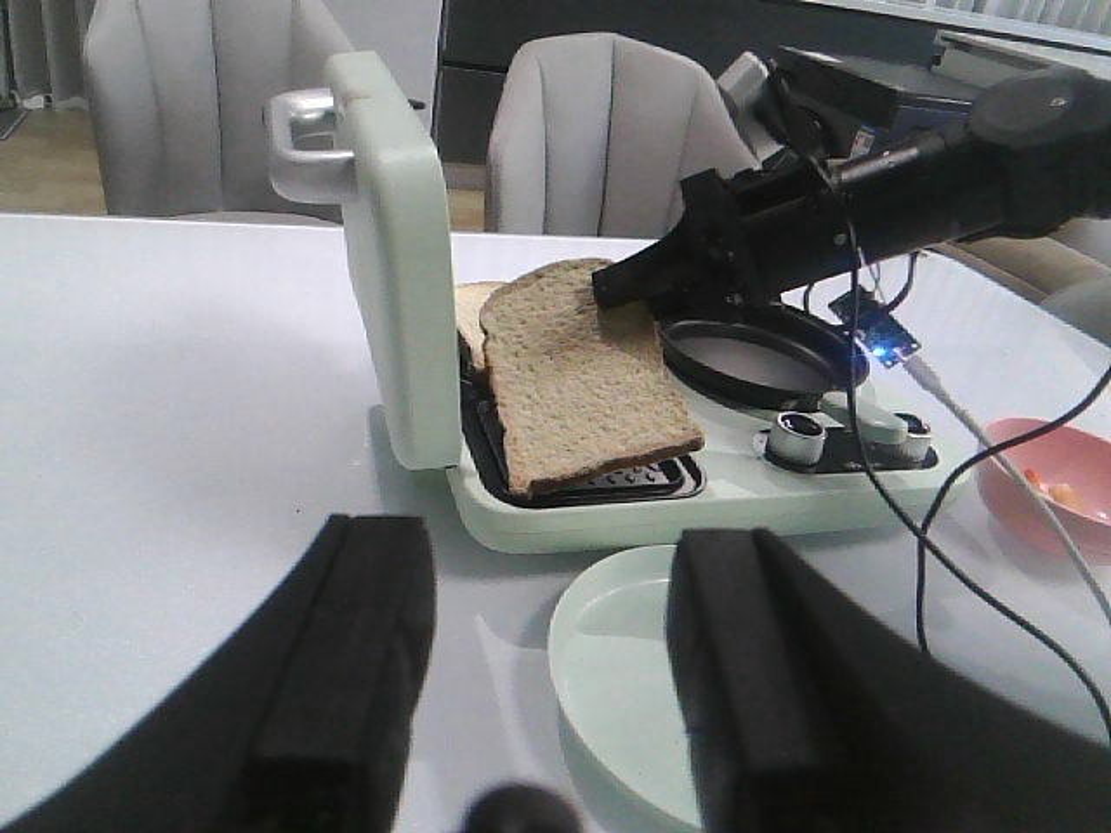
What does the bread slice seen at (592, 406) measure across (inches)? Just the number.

3.7

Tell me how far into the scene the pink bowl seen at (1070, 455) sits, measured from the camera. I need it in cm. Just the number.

63.9

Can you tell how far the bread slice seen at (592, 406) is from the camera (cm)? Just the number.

45.8

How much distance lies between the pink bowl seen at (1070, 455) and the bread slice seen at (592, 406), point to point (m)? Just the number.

0.407

